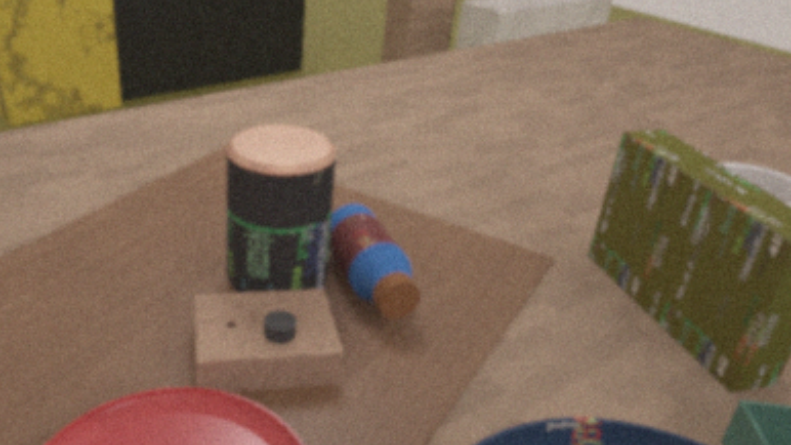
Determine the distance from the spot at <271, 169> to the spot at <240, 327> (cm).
Approximately 10.1 centimeters.
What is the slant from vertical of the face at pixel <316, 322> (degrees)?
Approximately 90 degrees.
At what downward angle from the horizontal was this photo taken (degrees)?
Approximately 29 degrees.
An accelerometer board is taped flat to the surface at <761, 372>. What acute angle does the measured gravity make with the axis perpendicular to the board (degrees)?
Approximately 90 degrees.
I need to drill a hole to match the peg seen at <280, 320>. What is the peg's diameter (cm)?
Approximately 2.0 centimeters.
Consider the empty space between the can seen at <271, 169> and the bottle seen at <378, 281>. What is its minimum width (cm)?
Approximately 0.5 centimeters.
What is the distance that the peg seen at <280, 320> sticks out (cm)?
Approximately 1.0 centimeters.
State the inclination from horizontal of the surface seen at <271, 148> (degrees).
Approximately 0 degrees.
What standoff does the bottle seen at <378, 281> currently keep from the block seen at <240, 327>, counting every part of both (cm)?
Approximately 2.5 centimeters.
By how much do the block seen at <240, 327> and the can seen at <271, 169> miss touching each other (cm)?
Approximately 1.2 centimeters.
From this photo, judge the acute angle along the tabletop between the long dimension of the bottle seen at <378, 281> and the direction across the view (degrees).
Approximately 66 degrees.
